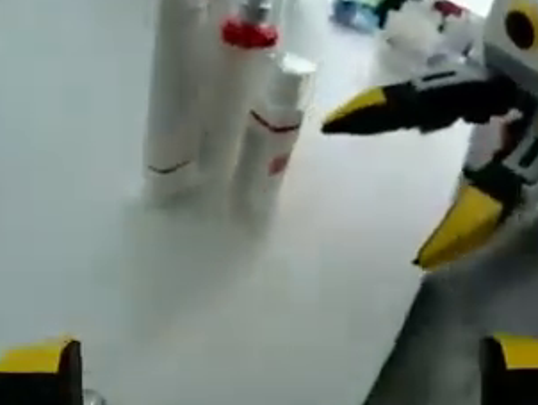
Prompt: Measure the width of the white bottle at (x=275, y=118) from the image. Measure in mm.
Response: Approximately 34mm

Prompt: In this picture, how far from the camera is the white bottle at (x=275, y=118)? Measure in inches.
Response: Approximately 9.2in

